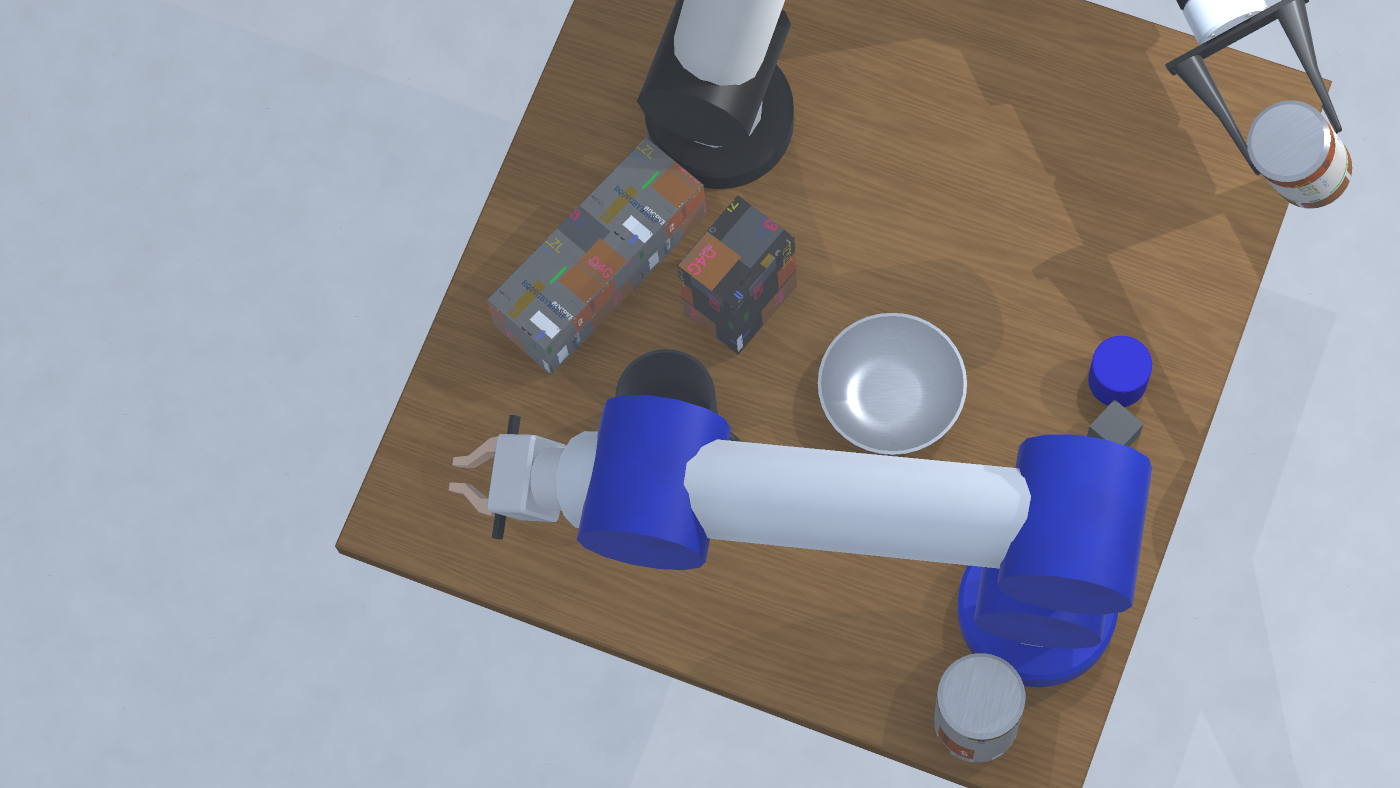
From the lens, the block at x=1116, y=425 is about 8.7 feet away.
The direct distance between the box at x=737, y=274 and the point at x=1070, y=486 works out to 1.4 feet.
The z-distance from the camera to the cylinder at x=1120, y=370 is 8.7 feet.
Between the point at x=588, y=325 and the block at x=1116, y=425, the distance is 1.6 feet.
The front-to-back separation from the point at x=1070, y=486 back to the point at x=355, y=625 is 4.2 feet.
From the point at x=1004, y=558 to the cylinder at x=1120, y=370 it is 1.2 feet.
